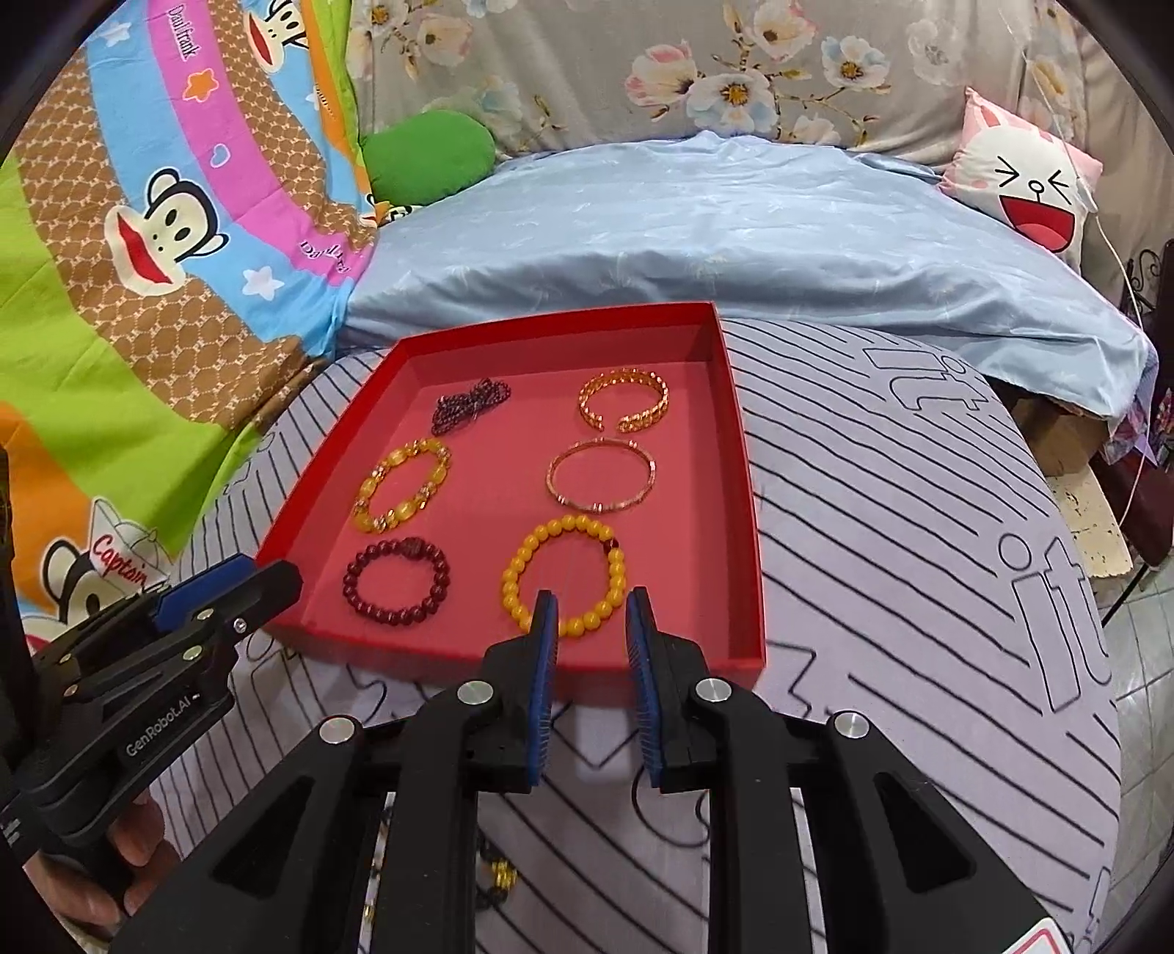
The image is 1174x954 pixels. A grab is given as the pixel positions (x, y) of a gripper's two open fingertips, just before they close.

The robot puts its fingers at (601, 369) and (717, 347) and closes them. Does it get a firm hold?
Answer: No

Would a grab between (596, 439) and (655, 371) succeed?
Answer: No

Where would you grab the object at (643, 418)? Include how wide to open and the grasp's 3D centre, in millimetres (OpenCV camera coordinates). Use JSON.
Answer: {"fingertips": [[564, 410], [683, 392]], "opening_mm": 78, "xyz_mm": [22, -59, 285]}

